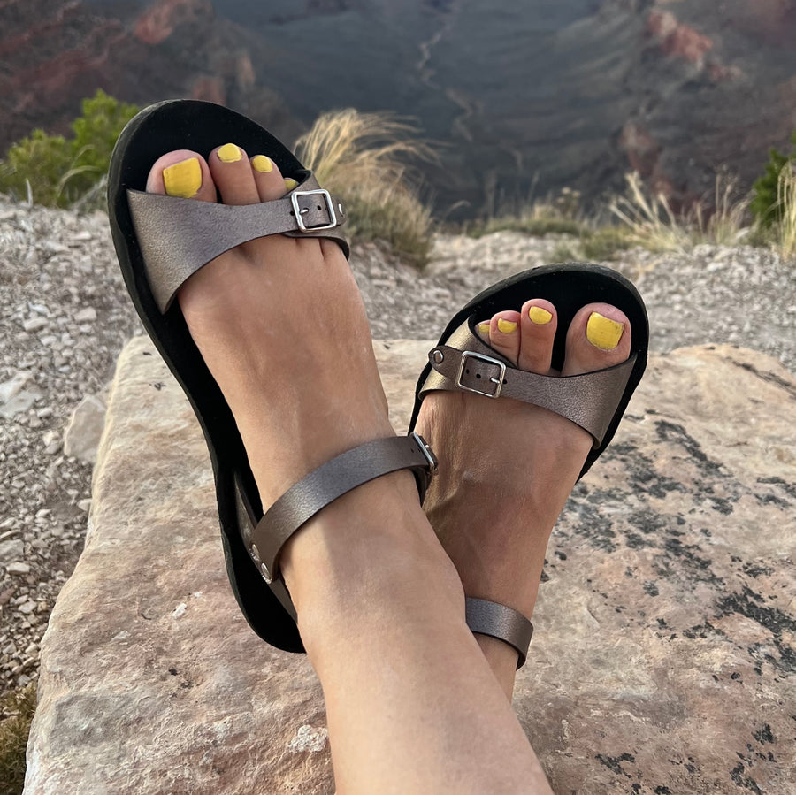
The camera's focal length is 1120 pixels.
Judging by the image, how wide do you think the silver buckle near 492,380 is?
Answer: 0.02 metres
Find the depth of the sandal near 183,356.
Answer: 0.48 metres
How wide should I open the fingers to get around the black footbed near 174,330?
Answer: 0.09 metres
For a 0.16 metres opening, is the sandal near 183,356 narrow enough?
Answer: yes
